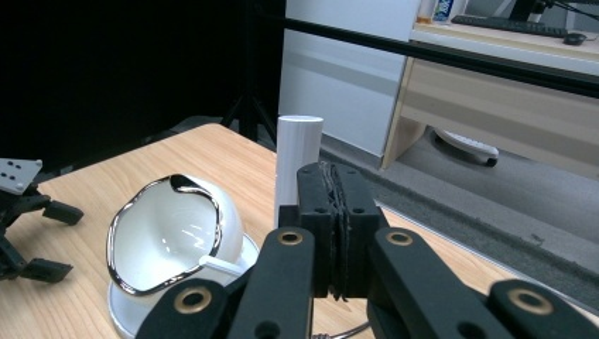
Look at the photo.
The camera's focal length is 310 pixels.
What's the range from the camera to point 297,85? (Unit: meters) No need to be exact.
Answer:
1.79 m
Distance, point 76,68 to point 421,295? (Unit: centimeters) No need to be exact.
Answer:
138 cm
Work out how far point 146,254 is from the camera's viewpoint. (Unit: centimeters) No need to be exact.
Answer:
34 cm
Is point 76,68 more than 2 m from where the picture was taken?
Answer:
No
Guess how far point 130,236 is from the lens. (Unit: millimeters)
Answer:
325 mm
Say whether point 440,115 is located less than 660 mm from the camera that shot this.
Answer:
No
